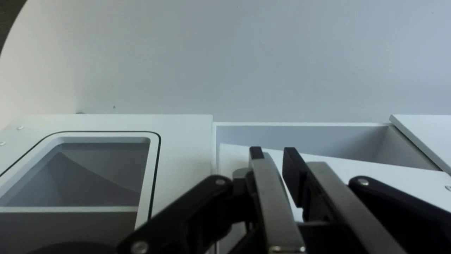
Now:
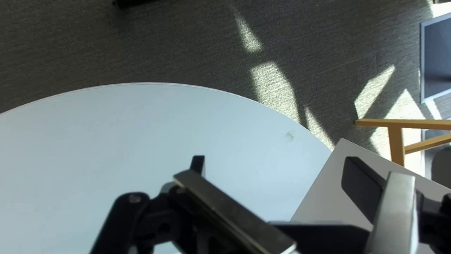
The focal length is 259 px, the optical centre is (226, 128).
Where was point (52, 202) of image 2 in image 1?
[197, 38]
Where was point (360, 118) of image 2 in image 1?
out of view
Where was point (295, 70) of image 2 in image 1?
out of view
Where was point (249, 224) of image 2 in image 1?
on the gripper
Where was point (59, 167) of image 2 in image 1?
out of view
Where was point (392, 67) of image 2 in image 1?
out of view
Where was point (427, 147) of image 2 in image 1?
out of view
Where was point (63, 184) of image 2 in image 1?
[213, 18]
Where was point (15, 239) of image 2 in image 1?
[154, 74]
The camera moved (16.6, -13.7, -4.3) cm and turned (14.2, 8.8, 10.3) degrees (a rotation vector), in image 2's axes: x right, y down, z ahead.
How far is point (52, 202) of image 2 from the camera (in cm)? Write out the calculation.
Same point in image 1: (197, 38)
Lens distortion: small
Corrected for the turn = (197, 38) rotated by (-14.2, -8.8, -10.3) degrees = (148, 113)
Shift in x = 148 - 52 = 96 px
Pixels from centre = 148 - 226 = -78 px
Depth = (focal length × move right - pixels from centre × move ahead) / shift = (259 × 16.6 - (-78) × (-4.3)) / 96 = (4299.4 - 335.4) / 96 = 3964 / 96 = 41.3 cm
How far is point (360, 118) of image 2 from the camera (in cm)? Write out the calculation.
Same point in image 1: out of view, so can't triangulate
Depth ≈ 140.1 cm
